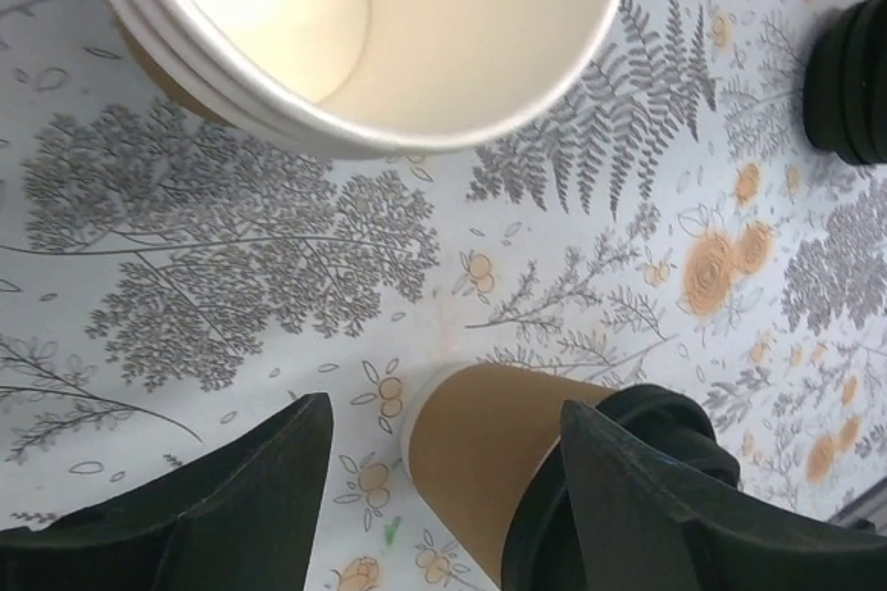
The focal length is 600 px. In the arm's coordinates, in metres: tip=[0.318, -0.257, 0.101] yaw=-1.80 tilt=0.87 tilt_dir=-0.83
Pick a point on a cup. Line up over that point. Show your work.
Cup: at (333, 61)
Where the gripper would land: (318, 351)
Gap right in the picture ≈ -0.001 m
Gap up in the picture ≈ 0.094 m
Picture right, in the arm's axes = (cos(yaw), sin(yaw)) = (cos(-1.80), sin(-1.80)) = (-0.227, -0.974)
Picture up, in the arm's axes = (-sin(yaw), cos(yaw)) = (0.974, -0.227)
Move = gap right × picture right + gap up × picture up = -0.001 × (-0.227, -0.974) + 0.094 × (0.974, -0.227) = (0.092, -0.020) m
Goal = tip + move = (0.318, -0.257) + (0.092, -0.020) = (0.410, -0.277) m
Length of the move = √(0.092² + (-0.020)²) = 0.094 m
Lined up to begin with (within 0.02 m)? 0.094 ≥ 0.02, so no
